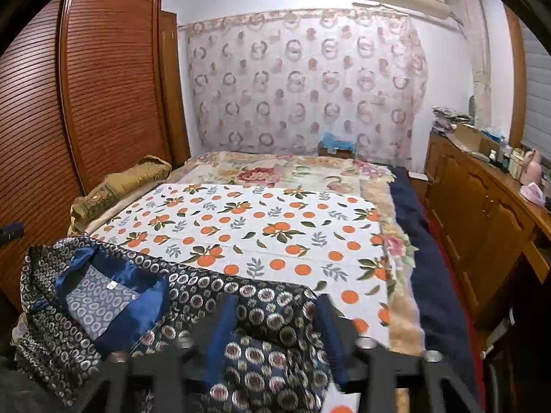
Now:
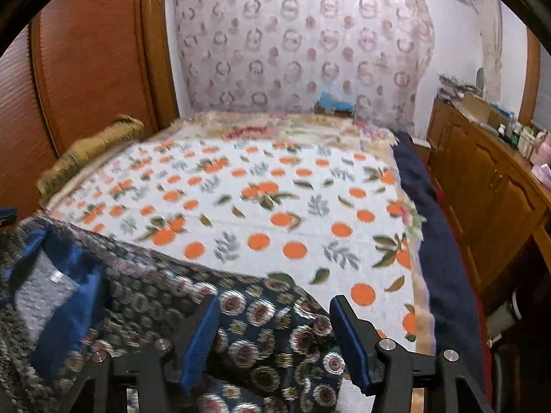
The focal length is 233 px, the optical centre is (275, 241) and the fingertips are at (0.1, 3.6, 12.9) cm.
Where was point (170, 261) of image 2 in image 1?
[219, 274]
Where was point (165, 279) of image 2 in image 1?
[217, 284]
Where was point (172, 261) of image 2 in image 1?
[220, 274]
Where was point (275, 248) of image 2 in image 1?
[289, 268]
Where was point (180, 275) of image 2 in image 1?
[228, 281]
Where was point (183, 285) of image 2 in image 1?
[232, 287]
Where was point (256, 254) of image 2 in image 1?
[276, 272]
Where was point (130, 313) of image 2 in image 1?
[187, 309]
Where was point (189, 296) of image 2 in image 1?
[237, 293]
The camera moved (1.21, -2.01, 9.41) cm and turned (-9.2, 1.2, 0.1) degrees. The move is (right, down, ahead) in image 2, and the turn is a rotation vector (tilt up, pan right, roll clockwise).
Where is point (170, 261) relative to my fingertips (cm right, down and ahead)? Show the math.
In image 1: (219, 274)
Lens distortion: too large to triangulate
Depth by eye: about 17.1 cm
Right of the camera: about -8.4 cm
Down from the camera: about 1.6 cm
From the fingertips = (right, down, depth) - fingertips = (-8.4, 1.6, 17.1) - (0.1, 3.6, 12.9) = (-8.5, -2.0, 4.2) cm
Between the fingers? no
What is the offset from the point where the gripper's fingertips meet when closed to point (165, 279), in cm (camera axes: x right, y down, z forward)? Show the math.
In image 1: (217, 284)
Lens distortion: too large to triangulate
Depth by eye: about 15.3 cm
Right of the camera: about -8.0 cm
Down from the camera: about 2.7 cm
From the fingertips = (right, down, depth) - fingertips = (-8.0, 2.7, 15.3) - (0.1, 3.6, 12.9) = (-8.1, -0.9, 2.4) cm
Between the fingers? no
